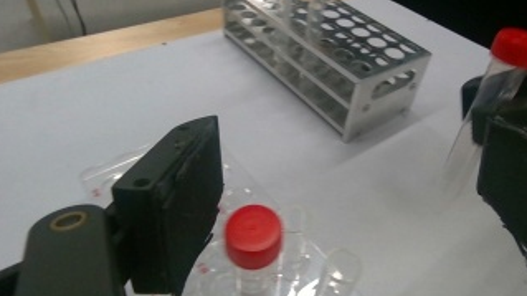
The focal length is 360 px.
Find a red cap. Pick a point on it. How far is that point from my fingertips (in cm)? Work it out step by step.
Where the fingertips would meet: pixel (345, 138), depth ≈ 11.2 cm
Red cap: pixel (253, 225), depth ≈ 12.6 cm
Ahead = object depth − fingertip depth = 12.6 − 11.2 = 1.4 cm
Right of the fingertips ≈ -3.1 cm
Down from the fingertips ≈ 3.1 cm
Straight-line distance = √(ahead² + right² + down²) = √(1.4² + (-3.1)² + 3.1²) = 4.6 cm
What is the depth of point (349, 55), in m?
0.34
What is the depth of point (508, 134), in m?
0.09
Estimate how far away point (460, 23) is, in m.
1.17
